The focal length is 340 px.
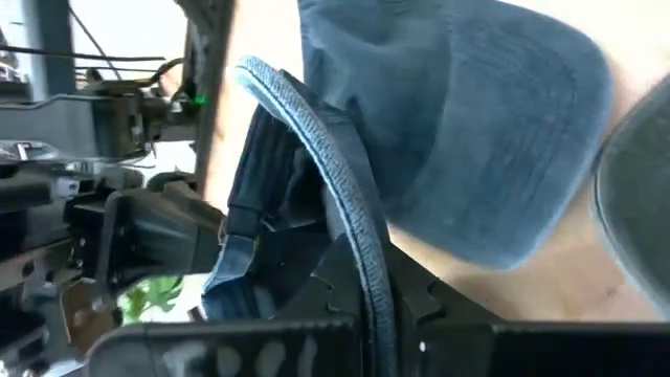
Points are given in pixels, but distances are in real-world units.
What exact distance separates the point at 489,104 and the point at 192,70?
0.381m

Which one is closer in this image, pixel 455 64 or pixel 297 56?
pixel 455 64

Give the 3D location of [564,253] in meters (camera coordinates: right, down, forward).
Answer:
(0.130, 0.035, 0.192)

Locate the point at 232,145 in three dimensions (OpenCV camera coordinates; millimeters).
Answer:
(-133, -59, 429)

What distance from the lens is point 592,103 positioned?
0.534 feet

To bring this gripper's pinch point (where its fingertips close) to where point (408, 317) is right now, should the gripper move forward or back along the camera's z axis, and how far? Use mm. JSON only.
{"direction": "back", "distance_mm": 45}

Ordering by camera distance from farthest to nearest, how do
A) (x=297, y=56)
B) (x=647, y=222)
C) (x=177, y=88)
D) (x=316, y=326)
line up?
1. (x=177, y=88)
2. (x=297, y=56)
3. (x=647, y=222)
4. (x=316, y=326)

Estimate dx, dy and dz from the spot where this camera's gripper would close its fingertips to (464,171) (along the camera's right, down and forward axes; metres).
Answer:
(0.067, -0.032, 0.096)

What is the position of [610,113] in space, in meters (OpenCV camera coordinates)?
(0.134, -0.038, 0.164)

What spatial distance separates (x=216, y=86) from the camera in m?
0.423

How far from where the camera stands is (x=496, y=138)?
19.1 cm

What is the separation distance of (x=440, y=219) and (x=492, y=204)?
0.034m

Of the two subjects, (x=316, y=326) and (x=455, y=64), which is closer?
(x=316, y=326)

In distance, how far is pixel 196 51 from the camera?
1.351 feet

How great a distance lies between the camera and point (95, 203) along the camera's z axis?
17.7cm

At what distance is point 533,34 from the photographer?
0.173 metres

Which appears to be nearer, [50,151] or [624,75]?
[624,75]

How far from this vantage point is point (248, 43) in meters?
0.363

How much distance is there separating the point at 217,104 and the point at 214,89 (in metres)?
0.019

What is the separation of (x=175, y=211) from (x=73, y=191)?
5.2cm

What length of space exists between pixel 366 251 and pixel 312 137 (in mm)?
30

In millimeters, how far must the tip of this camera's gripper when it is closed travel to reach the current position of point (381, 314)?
37

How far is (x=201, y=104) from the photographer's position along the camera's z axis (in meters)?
0.440

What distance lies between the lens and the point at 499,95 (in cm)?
18.6

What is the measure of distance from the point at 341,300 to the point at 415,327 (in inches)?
0.57

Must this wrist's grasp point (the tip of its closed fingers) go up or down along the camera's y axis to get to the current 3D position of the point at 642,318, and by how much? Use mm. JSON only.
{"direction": "down", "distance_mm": 47}

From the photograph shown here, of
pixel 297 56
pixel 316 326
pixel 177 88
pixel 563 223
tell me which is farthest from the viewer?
pixel 177 88
